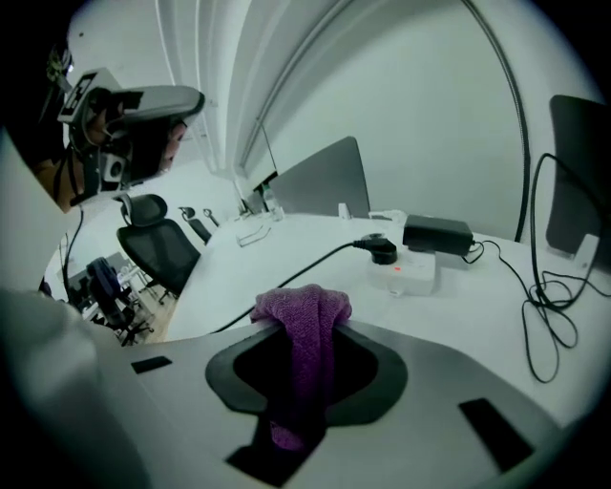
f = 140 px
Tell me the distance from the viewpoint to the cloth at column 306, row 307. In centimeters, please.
Depth: 9.5cm.

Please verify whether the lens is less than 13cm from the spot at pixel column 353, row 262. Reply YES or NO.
NO

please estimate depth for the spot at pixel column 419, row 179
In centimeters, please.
44.9cm.

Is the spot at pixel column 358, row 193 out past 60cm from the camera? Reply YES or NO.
NO

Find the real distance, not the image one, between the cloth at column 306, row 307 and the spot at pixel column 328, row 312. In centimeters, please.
I get 1.6cm.

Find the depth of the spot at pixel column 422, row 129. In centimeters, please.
About 34.5cm.

